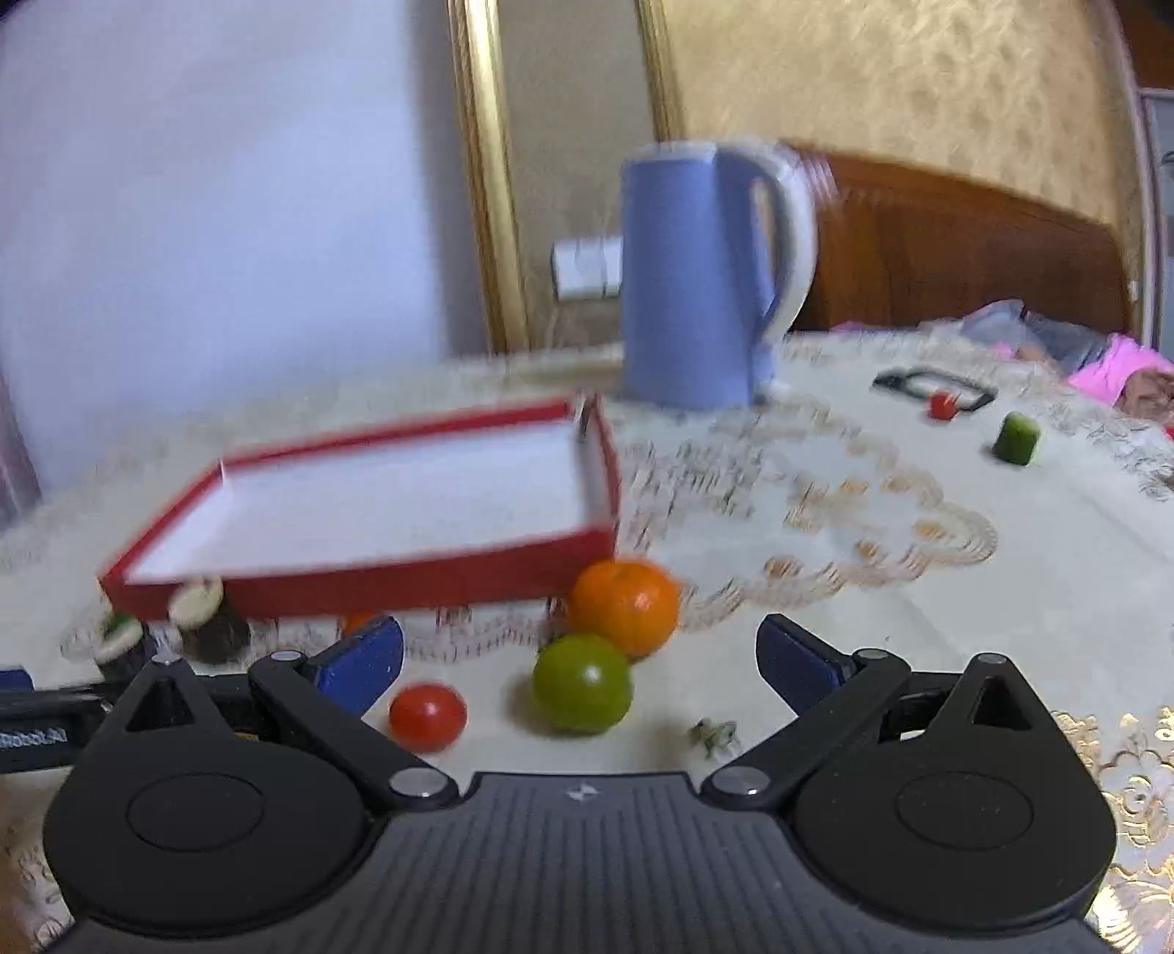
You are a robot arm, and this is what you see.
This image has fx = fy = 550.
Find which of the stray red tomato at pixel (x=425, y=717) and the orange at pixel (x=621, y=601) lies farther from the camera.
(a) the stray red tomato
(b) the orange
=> (b) the orange
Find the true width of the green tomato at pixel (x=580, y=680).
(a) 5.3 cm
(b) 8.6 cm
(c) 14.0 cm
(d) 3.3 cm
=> (d) 3.3 cm
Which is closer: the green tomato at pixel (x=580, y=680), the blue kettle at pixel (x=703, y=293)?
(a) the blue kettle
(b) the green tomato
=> (b) the green tomato
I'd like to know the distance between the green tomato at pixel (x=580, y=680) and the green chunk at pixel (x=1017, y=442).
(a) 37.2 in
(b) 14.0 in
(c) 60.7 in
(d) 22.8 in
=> (b) 14.0 in
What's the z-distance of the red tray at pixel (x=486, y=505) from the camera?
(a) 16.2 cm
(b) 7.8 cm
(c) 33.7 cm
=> (c) 33.7 cm
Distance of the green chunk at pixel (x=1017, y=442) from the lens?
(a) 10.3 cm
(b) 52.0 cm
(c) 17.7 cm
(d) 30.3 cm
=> (d) 30.3 cm
